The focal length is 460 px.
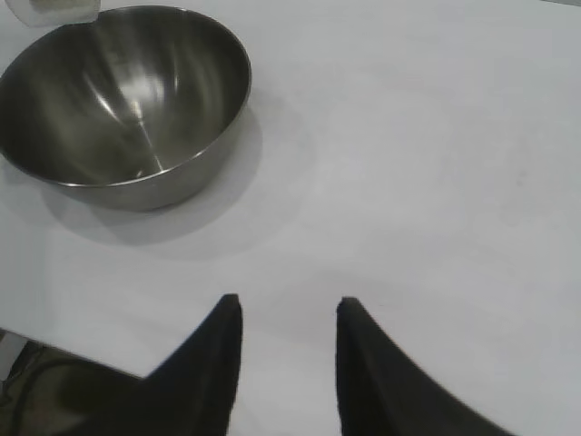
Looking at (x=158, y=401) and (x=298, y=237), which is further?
(x=298, y=237)

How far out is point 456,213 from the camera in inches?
14.95

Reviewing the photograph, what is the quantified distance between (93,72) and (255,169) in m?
0.180

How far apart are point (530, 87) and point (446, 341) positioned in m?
0.285

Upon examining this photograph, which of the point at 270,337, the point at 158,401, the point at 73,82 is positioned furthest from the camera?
the point at 73,82

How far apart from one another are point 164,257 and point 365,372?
0.971 feet

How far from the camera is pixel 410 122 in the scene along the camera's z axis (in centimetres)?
44.0

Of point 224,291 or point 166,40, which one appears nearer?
point 224,291

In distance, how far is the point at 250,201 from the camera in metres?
0.391

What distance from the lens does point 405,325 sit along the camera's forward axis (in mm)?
327

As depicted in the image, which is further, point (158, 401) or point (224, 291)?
point (224, 291)

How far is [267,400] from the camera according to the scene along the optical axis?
301mm

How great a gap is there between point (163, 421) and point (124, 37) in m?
0.449

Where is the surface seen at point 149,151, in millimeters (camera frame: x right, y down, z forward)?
(-130, -51, 422)

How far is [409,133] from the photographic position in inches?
16.99

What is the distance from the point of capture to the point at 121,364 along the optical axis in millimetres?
316

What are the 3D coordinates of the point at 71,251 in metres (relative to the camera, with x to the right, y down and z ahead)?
(-0.174, 0.034, 0.367)

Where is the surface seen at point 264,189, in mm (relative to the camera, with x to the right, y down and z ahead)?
(-25, -16, 399)

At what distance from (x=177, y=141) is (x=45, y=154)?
0.352 ft

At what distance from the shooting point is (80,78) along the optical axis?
1.411 ft

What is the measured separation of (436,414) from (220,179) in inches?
13.73

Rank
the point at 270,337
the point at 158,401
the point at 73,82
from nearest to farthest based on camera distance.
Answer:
the point at 158,401 < the point at 270,337 < the point at 73,82

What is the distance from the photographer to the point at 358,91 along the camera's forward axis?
0.467 m
